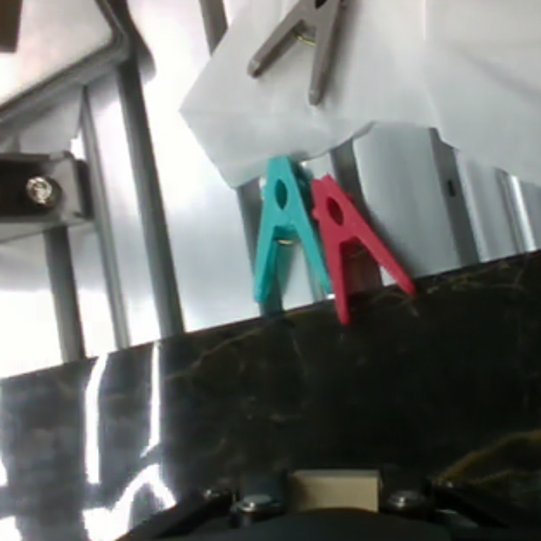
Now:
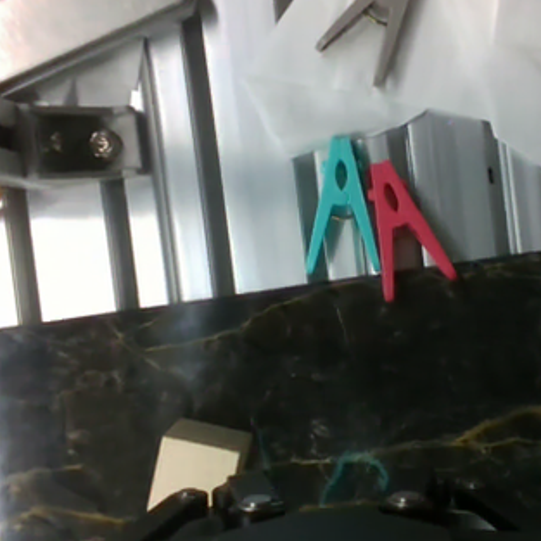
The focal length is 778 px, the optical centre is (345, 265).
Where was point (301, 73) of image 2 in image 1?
[237, 101]
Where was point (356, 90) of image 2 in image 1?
[295, 111]
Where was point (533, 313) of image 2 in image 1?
[509, 326]
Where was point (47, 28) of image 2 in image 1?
out of view
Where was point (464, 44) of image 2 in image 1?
[400, 52]
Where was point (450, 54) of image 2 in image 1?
[387, 65]
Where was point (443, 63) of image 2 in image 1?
[381, 74]
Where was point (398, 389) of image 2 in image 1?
[367, 424]
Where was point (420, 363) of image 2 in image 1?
[389, 393]
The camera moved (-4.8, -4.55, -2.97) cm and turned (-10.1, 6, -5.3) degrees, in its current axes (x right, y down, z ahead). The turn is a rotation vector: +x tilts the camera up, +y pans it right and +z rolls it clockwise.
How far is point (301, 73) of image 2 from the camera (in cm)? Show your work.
Match in image 1: (237, 101)
Lens distortion: small
Corrected for the turn = (237, 101) rotated by (10.1, -6, 5.3) degrees = (167, -69)
Parallax in y = -69 - 73 = -142 px
Pixels from centre = -69 - 265 = -334 px
Depth = (focal length · move down - pixels from centre · move ahead) / parallax = (778 · (-4.55) - (-334) · (-2.97)) / (-142) = (-3539.9 - 991.98) / (-142) = -4531.88 / (-142) = 31.9 cm
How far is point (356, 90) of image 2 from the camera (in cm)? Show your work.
Match in image 1: (295, 111)
Lens distortion: small
Corrected for the turn = (295, 111) rotated by (10.1, -6, 5.3) degrees = (229, -49)
Parallax in y = -49 - 90 = -139 px
Pixels from centre = -49 - 265 = -314 px
Depth = (focal length · move down - pixels from centre · move ahead) / parallax = (778 · (-4.55) - (-314) · (-2.97)) / (-139) = (-3539.9 - 932.58) / (-139) = -4472.48 / (-139) = 32.2 cm
